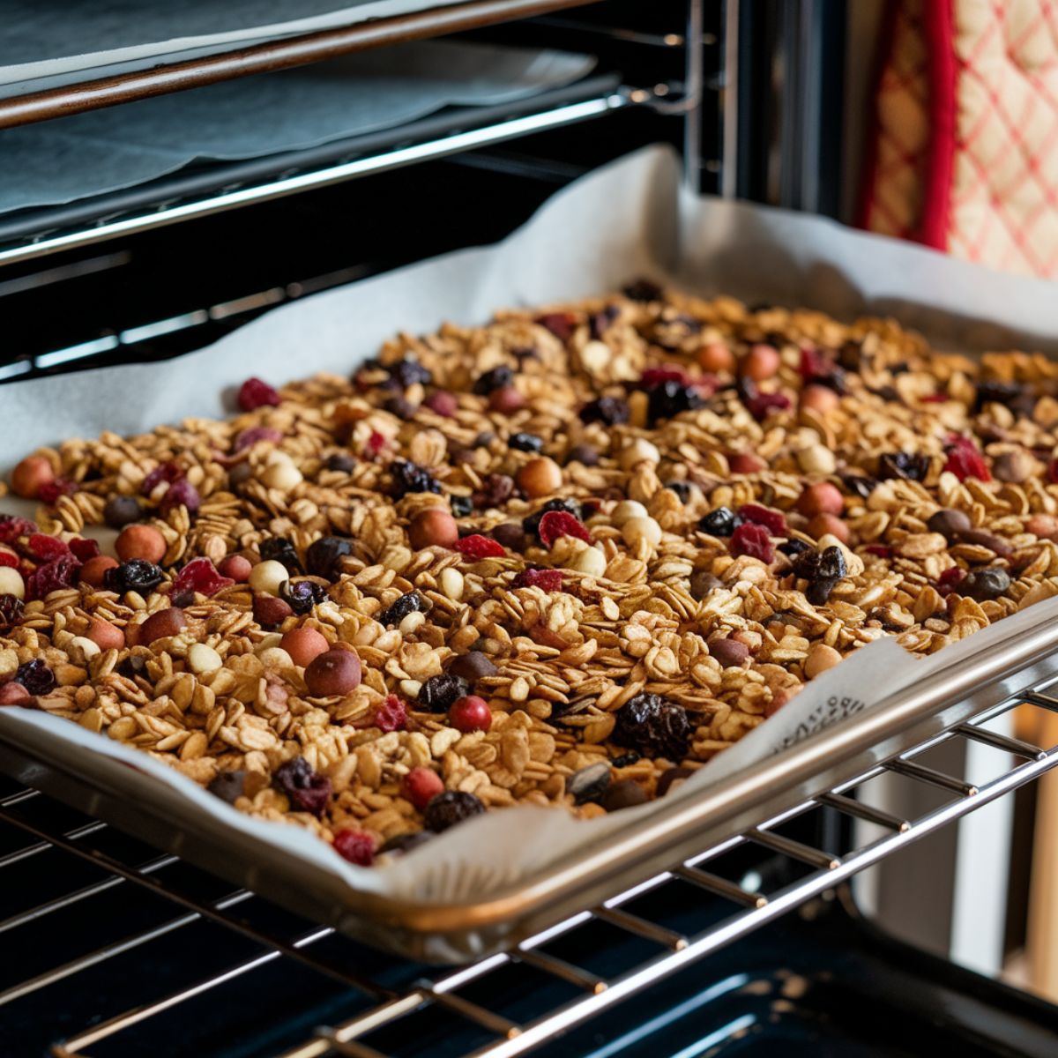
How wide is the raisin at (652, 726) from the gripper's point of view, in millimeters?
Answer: 15 millimeters
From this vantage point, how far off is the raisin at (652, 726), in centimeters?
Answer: 58.5 centimeters
